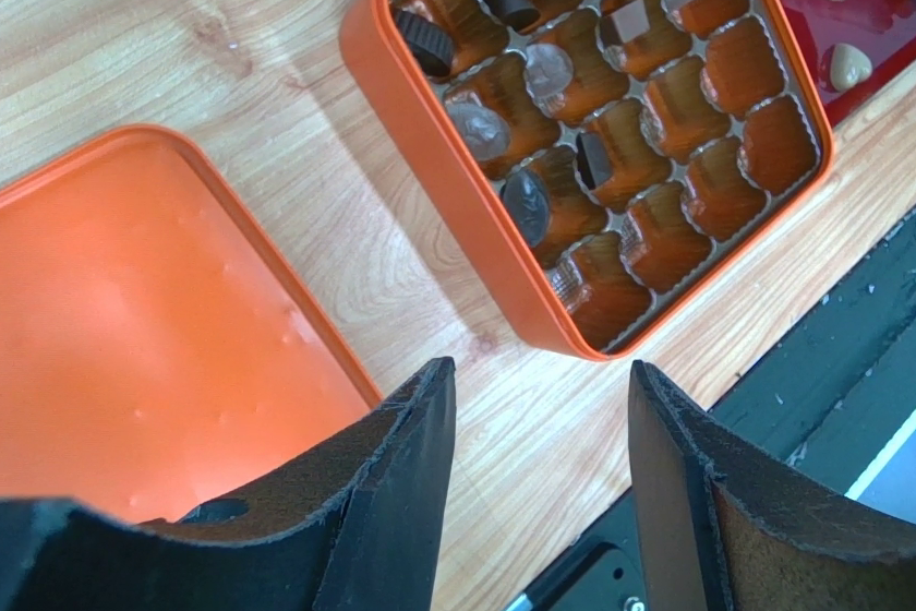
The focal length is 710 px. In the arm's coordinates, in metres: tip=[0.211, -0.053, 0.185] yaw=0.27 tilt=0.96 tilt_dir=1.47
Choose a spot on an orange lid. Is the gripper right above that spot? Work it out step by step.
Orange lid: at (51, 336)
Where the gripper would land: (354, 332)
Error right in the image ~ -0.111 m
Error up in the image ~ 0.001 m
Image right, in the arm's axes = (cos(yaw), sin(yaw)) = (cos(0.27), sin(0.27)) = (0.964, 0.267)
Image up, in the arm's axes = (-sin(yaw), cos(yaw)) = (-0.267, 0.964)
Move = error right * image right + error up * image up = -0.111 * (0.964, 0.267) + 0.001 * (-0.267, 0.964) = (-0.107, -0.029) m
New position = tip + move = (0.211, -0.053) + (-0.107, -0.029) = (0.104, -0.082) m
Distance to move = sqrt((-0.107)**2 + (-0.029)**2) = 0.111 m
Lined up (within 0.02 m)? 0.111 >= 0.02, so no
